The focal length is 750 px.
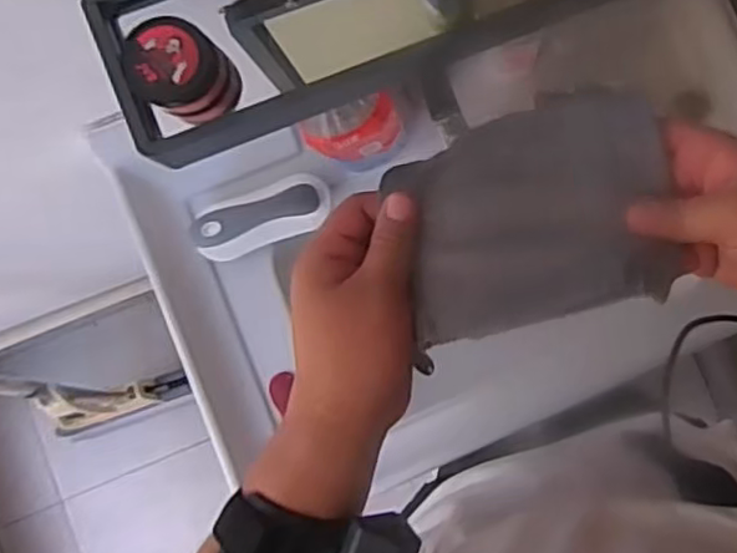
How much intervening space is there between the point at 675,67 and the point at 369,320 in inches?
20.30

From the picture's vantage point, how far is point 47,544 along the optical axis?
1691mm

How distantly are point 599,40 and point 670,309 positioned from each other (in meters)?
0.293

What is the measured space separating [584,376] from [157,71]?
0.482 metres

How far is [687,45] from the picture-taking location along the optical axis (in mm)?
718

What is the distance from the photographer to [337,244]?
0.425m

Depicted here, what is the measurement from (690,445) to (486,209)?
257 millimetres

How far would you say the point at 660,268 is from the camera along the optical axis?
1.248ft

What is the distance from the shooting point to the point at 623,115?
40.6 centimetres

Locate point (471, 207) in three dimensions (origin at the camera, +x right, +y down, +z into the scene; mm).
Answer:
(58, -38, 410)

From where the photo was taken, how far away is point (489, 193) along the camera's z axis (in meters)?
0.406

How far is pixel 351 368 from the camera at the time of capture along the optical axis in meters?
0.403

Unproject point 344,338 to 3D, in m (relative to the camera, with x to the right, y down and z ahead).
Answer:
(-0.009, 0.031, 0.405)

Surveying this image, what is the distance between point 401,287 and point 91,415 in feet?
3.847

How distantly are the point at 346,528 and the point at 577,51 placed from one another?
56.0cm

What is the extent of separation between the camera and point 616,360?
737 mm

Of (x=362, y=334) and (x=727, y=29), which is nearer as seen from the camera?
(x=362, y=334)

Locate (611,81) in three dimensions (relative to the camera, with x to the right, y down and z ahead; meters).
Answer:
(0.260, -0.208, 0.759)

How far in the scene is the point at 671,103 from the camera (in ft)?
2.449

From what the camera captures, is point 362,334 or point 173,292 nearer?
point 362,334
